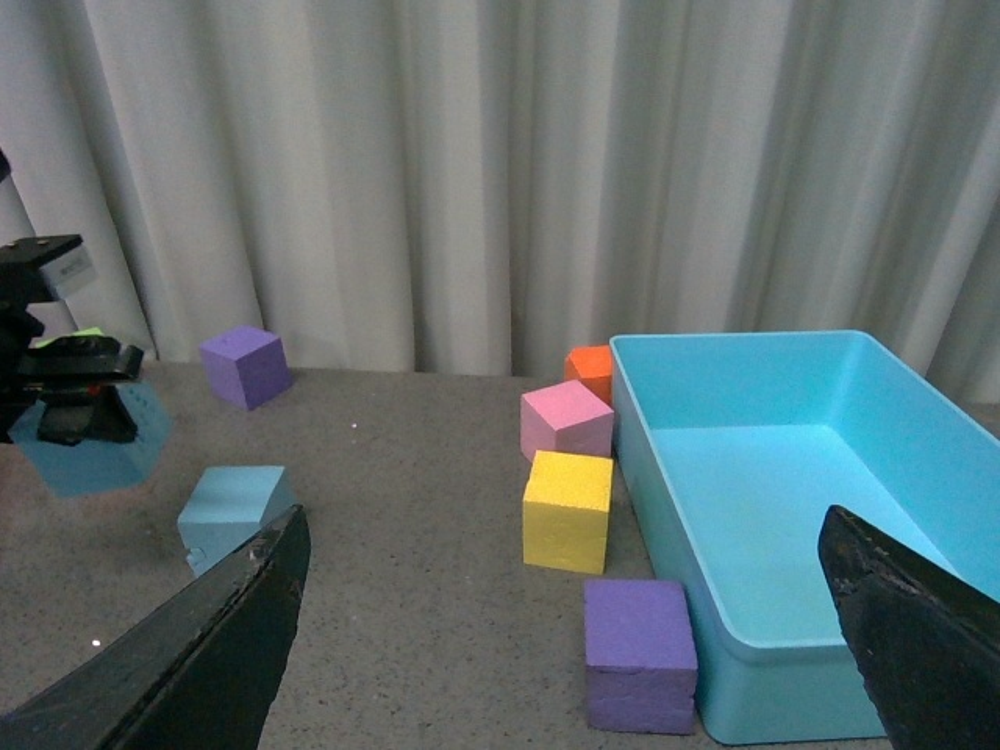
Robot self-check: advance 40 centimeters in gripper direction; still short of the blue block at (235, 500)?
no
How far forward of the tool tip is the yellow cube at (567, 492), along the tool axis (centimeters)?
26.4
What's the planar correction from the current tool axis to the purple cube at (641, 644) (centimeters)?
6.7 to the right, 22.0 down
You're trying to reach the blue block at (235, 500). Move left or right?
left
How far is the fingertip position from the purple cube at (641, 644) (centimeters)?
27.1
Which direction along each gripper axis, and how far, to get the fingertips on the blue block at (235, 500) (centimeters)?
19.4 to the left, 21.7 down, 25.5 forward
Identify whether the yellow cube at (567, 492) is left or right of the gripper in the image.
right
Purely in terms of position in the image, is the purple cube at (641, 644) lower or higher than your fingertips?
lower
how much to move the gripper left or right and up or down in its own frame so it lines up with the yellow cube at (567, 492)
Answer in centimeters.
3.8 to the right, 21.6 down
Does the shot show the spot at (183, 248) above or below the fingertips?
above
